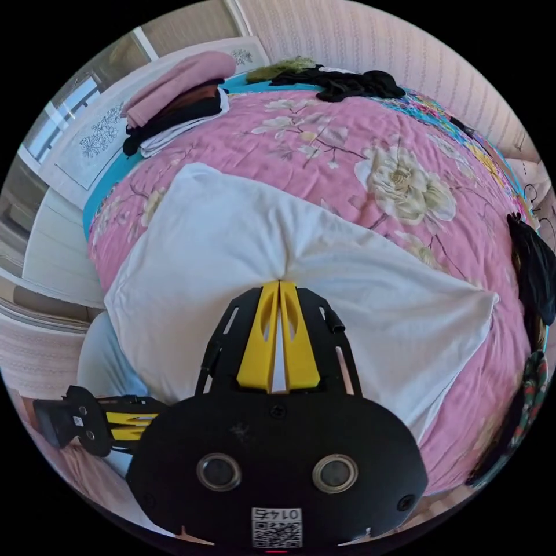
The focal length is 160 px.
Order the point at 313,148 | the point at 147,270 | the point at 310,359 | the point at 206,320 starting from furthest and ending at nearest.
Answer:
the point at 313,148 → the point at 147,270 → the point at 206,320 → the point at 310,359

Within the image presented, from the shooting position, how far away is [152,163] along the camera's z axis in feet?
0.805

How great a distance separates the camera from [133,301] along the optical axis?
14.9 centimetres

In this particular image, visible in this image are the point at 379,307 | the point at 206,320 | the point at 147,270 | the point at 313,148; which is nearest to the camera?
the point at 379,307

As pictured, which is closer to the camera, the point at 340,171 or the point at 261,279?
the point at 261,279

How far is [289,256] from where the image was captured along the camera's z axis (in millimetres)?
134

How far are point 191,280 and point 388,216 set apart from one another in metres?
0.208

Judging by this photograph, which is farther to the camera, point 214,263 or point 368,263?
point 214,263

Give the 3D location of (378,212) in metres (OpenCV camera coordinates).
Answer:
(0.104, -0.073, 0.140)

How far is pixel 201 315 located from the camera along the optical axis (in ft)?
0.432

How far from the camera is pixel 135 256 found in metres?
0.158

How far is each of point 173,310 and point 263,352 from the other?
0.381 ft

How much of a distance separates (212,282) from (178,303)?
43 mm

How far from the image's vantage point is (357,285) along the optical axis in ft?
0.380

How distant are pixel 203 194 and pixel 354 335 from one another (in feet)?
0.701

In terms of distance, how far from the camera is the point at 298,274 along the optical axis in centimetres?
12.9

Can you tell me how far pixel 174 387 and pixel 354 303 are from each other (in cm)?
18.4

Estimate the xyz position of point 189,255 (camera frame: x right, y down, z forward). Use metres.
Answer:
(-0.090, -0.027, 0.148)

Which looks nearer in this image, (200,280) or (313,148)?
(200,280)

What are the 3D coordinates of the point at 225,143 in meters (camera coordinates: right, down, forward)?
(-0.089, -0.235, 0.207)

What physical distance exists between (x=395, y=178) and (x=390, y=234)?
0.098 meters

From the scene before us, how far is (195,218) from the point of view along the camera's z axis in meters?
0.159

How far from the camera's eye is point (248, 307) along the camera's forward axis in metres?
0.093
